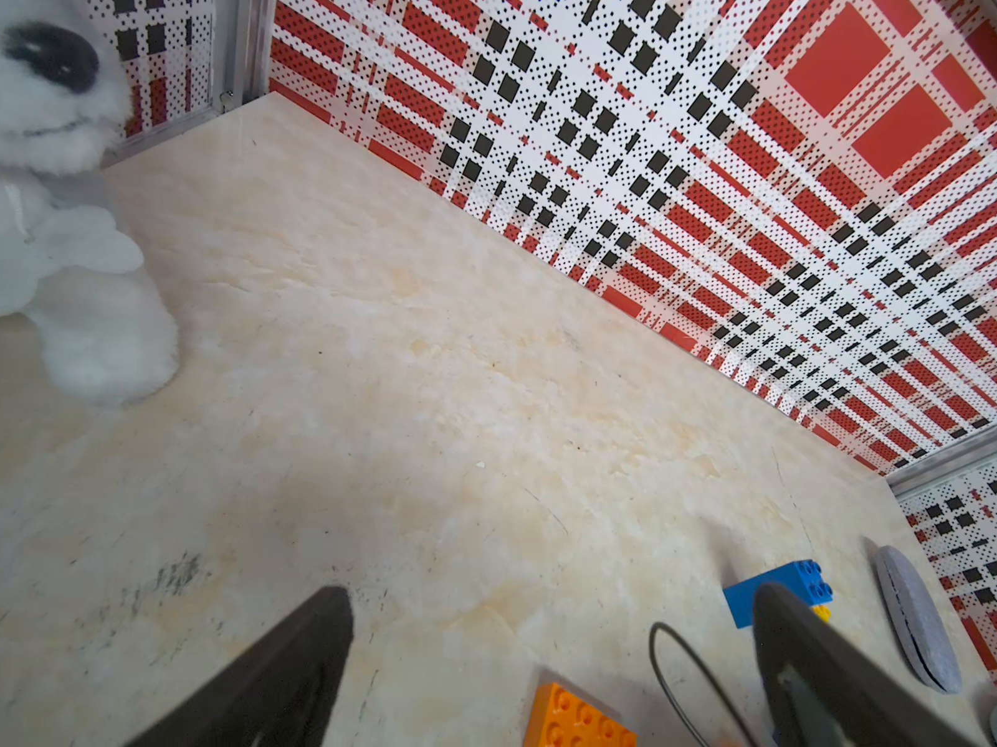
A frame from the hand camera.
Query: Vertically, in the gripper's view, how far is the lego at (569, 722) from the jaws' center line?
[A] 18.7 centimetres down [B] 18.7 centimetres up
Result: A
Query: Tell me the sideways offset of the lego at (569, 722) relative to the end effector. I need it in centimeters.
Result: 1.2 centimetres right.
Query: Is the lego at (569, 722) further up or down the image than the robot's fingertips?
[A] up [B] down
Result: B
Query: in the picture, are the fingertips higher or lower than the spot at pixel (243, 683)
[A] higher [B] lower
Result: A
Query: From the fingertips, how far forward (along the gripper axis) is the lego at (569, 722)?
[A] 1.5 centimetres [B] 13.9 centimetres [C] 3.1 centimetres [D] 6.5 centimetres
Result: D
